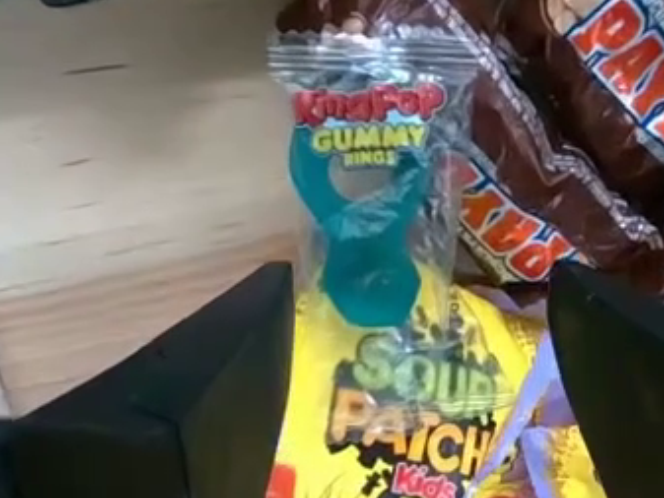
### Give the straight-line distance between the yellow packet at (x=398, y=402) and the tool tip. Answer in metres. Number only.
0.038

